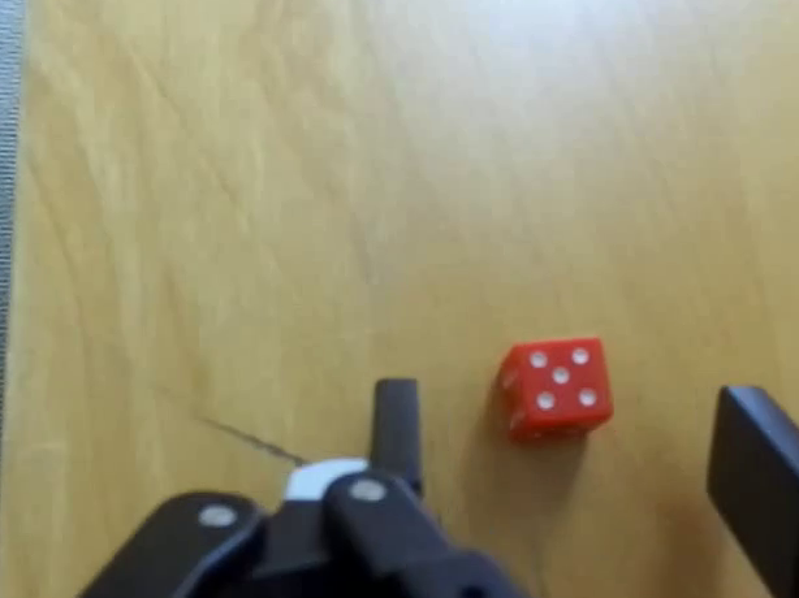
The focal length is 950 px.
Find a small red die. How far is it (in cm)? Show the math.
Location: (556, 384)
Edge pixels: (505, 394), (608, 381)
Apparent span = √((608 − 505)² + (394 − 381)²) = 104 px
True span ≈ 1.8 cm
Distance = focal length × true span / apparent span = 950 × 1.8 / 104 = 16.4 cm
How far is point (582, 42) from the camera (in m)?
0.206
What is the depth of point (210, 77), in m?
0.195
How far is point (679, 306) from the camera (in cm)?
18.9
